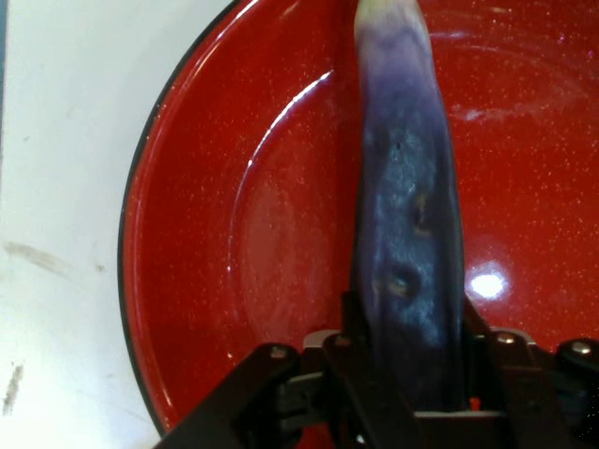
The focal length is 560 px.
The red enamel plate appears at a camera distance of 226 millimeters.
